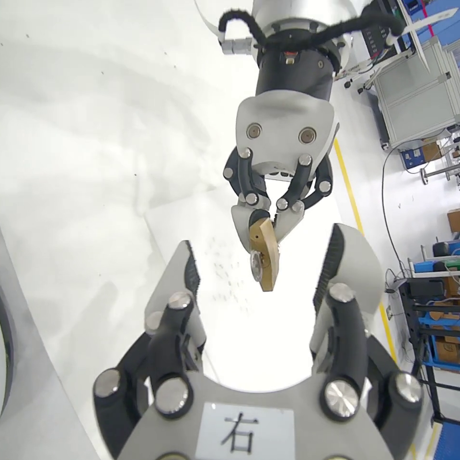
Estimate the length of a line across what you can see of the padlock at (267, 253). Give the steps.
True size ≈ 1.9 cm
Edge pixels: (251, 255), (279, 253)
Apparent size = √((279 − 251)² + (255 − 253)²) = 28 px
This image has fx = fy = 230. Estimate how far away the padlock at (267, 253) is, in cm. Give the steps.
Distance = focal length × true size / apparent size = 230 × 1.9 / 28 = 15.6 cm
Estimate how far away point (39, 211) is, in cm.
22.8
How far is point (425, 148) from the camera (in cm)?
333.2
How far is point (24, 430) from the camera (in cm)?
19.6
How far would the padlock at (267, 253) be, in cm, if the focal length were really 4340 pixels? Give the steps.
Distance = focal length × true size / apparent size = 4340 × 1.9 / 28 = 294.5 cm
